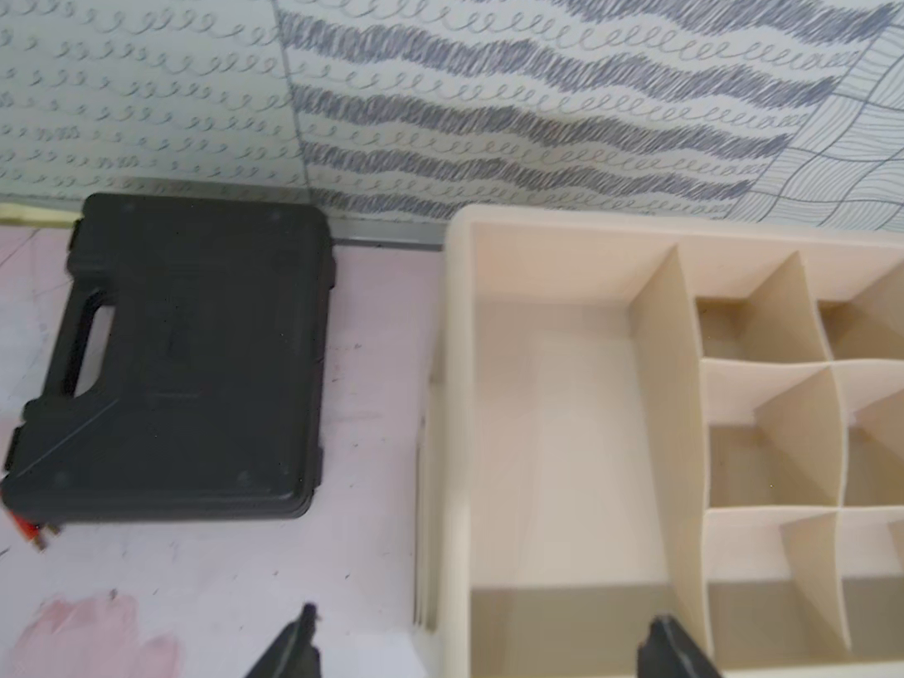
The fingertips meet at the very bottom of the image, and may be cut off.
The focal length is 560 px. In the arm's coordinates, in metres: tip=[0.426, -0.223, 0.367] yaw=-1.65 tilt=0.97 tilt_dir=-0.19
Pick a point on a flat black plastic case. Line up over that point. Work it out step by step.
Flat black plastic case: pixel (177, 360)
Going straight down, the gripper lands at: (435, 652)
Error right in the image ≈ -0.172 m
Error up in the image ≈ 0.170 m
Image right, in the arm's axes = (cos(yaw), sin(yaw)) = (cos(-1.65), sin(-1.65)) = (-0.079, -0.997)
Image up, in the arm's axes = (-sin(yaw), cos(yaw)) = (0.997, -0.079)
Move = error right × image right + error up × image up = -0.172 × (-0.079, -0.997) + 0.170 × (0.997, -0.079) = (0.183, 0.158) m
Goal = tip + move = (0.426, -0.223) + (0.183, 0.158) = (0.609, -0.065) m
Distance to move = √(0.183² + 0.158²) = 0.242 m
Lined up already (within 0.02 m)? 0.242 ≥ 0.02, so no
